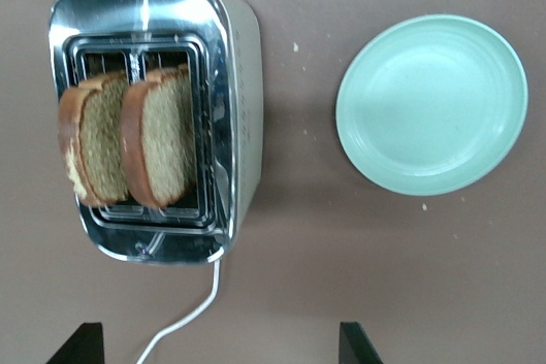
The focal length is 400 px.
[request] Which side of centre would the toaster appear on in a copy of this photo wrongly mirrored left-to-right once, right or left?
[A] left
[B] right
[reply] [B]
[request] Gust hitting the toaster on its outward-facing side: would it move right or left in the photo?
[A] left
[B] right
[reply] [B]
